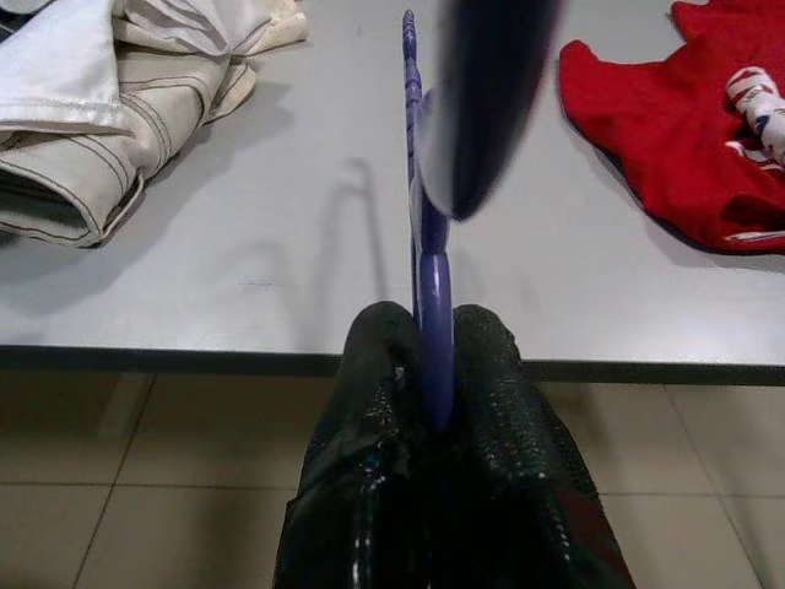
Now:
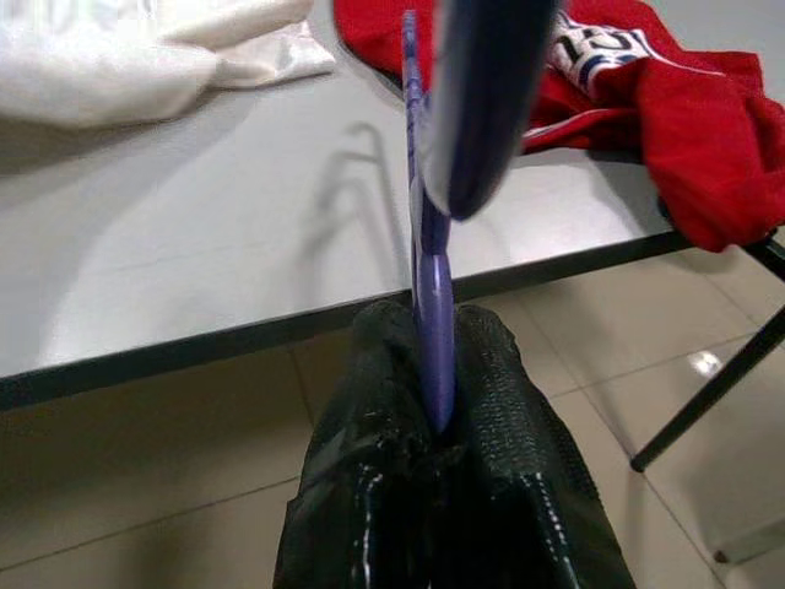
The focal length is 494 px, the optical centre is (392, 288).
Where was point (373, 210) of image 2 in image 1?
[581, 279]
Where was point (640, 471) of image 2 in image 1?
out of view
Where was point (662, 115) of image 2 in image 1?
out of view
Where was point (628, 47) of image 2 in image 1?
out of view
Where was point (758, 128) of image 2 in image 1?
out of view
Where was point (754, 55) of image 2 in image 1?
out of view
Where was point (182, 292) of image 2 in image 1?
hidden
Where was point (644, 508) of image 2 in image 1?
out of view
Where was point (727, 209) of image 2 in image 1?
out of view
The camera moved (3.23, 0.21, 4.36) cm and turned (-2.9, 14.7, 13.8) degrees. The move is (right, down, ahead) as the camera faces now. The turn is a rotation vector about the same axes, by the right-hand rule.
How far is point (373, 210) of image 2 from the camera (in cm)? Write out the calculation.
In image 1: (581, 279)
Lens distortion: small
Without the rotation = (581, 279) rotated by (2.9, -14.7, -13.8) degrees = (438, 228)
Shift in x = 438 − 373 = 65 px
Pixels from centre = 438 − 392 = 46 px
Depth = (focal length × move right − pixels from centre × move ahead) ÷ shift = (494 × 3.23 − 46 × 4.36) ÷ 65 = (1595.62 − 200.56) ÷ 65 = 1395.06 ÷ 65 = 21.5 cm
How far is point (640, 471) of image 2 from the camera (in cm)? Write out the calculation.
In image 1: out of view, so can't triangulate
Depth by eye ≈ 90.5 cm
